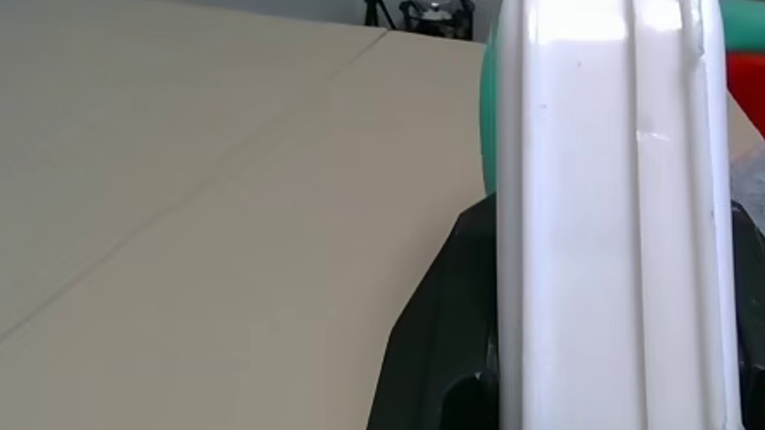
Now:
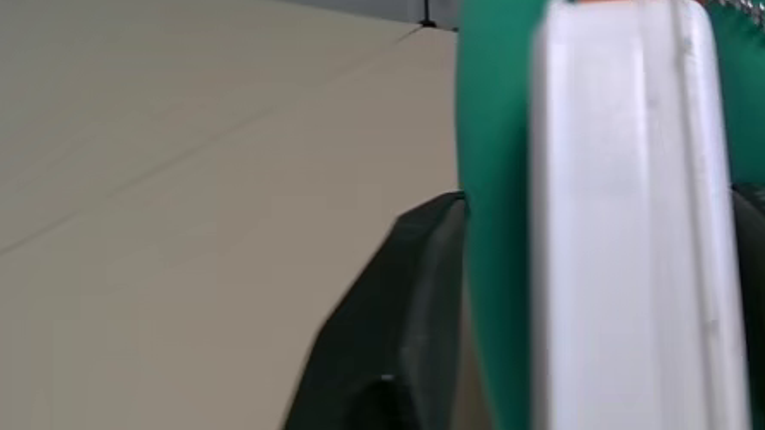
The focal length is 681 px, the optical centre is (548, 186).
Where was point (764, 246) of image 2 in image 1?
on the gripper
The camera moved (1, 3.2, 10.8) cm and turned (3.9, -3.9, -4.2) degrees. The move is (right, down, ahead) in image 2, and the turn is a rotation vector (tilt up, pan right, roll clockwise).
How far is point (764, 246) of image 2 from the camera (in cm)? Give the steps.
In image 1: it moves with the camera, so can't triangulate
Estimated depth ≈ 9.7 cm
